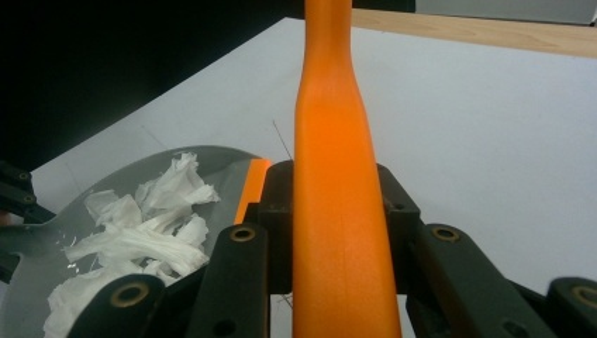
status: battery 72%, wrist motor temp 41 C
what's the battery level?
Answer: The battery is at 72%.
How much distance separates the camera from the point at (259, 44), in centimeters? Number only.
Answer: 45.9
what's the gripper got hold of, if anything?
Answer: An orange handle
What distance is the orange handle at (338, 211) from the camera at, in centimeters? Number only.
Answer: 7.5
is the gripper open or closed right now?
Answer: Closed around an object
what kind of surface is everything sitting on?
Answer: A plain white tabletop
